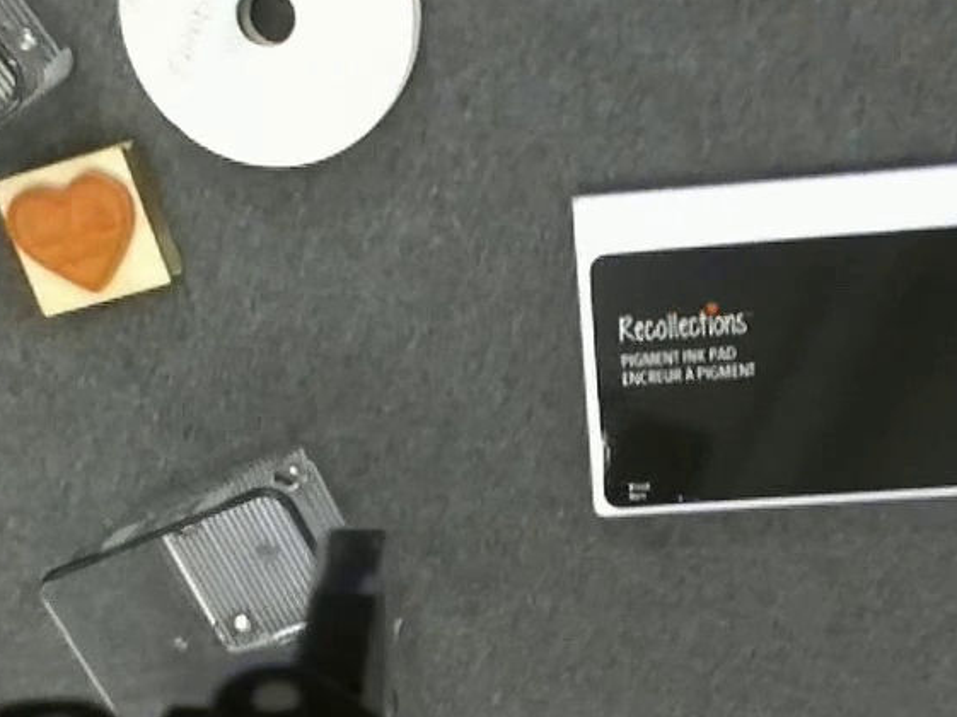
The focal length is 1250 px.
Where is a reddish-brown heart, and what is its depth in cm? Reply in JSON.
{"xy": [72, 224], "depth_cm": 44.7}
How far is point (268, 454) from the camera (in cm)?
50.4
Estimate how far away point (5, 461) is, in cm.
51.2
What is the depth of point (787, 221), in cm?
45.3
